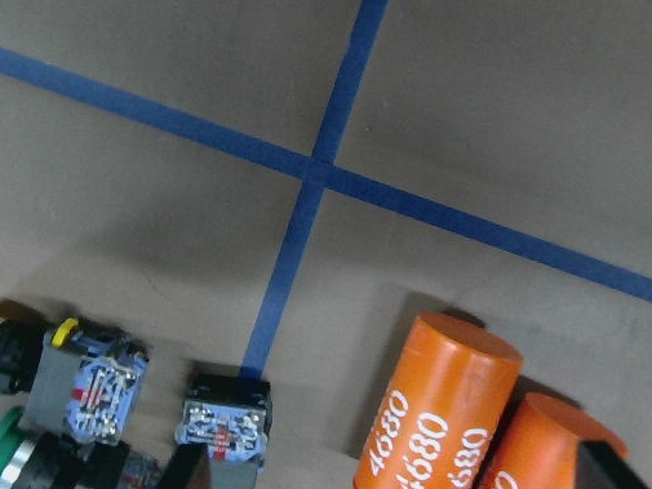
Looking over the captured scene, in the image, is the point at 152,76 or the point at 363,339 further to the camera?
the point at 363,339

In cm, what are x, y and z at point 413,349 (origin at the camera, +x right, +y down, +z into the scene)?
(3.5, 4.2, 23.7)

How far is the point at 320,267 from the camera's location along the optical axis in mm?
263

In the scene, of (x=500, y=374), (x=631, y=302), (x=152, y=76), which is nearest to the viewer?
(x=500, y=374)

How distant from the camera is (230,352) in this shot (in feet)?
0.883

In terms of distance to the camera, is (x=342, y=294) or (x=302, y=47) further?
(x=342, y=294)

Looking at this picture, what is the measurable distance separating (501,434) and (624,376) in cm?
6.4

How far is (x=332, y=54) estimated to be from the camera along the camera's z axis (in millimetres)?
246

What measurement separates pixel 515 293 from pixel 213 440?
0.144 m

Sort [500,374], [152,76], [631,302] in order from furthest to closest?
1. [631,302]
2. [152,76]
3. [500,374]

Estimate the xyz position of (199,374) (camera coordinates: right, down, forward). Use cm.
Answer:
(-5.6, 5.8, 26.9)

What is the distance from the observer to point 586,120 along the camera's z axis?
0.251 metres

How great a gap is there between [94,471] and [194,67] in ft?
0.558

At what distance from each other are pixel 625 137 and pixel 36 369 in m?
0.262

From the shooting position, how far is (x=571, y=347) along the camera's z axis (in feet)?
0.891

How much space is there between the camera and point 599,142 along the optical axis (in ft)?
0.831

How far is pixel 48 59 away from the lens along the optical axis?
0.246 m

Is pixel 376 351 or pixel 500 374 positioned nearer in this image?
pixel 500 374

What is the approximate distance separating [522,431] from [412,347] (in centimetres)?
6.0

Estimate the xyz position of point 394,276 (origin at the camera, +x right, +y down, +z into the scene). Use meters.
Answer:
(0.030, 0.014, 0.264)

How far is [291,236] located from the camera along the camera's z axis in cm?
26.0

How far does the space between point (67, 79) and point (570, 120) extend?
8.29 inches

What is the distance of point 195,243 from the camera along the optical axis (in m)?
0.260
